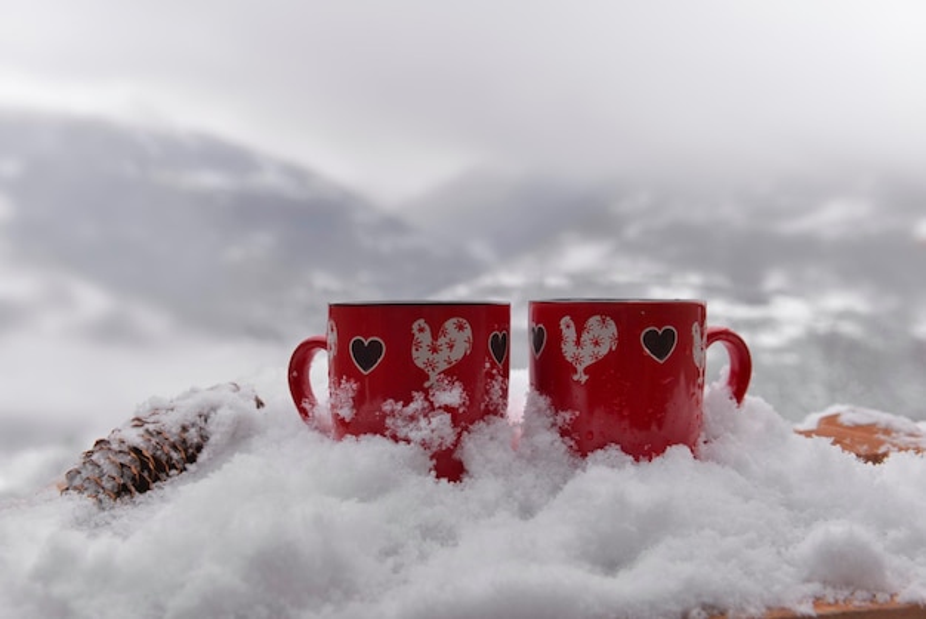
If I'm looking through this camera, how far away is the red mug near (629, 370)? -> 0.516 m.
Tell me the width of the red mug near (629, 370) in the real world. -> 0.066 m.
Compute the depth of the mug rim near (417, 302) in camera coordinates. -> 0.510 m.
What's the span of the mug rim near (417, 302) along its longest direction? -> 0.081 m.
